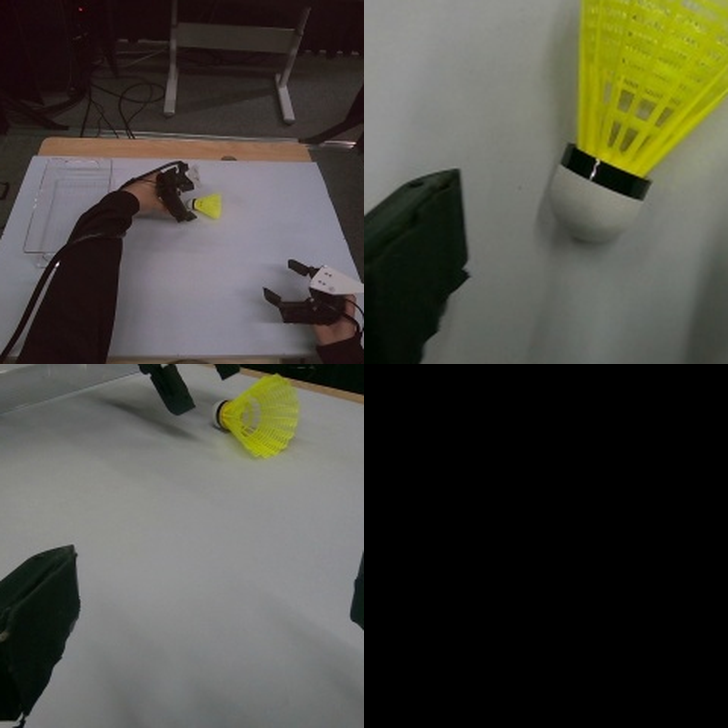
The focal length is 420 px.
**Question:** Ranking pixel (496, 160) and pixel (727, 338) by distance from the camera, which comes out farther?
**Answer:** pixel (496, 160)

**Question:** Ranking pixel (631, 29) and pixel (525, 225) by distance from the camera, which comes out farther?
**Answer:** pixel (525, 225)

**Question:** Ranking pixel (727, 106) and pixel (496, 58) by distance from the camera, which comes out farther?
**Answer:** pixel (496, 58)

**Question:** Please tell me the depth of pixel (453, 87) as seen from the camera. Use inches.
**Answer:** 5.7

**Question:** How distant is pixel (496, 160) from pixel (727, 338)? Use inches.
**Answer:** 3.4

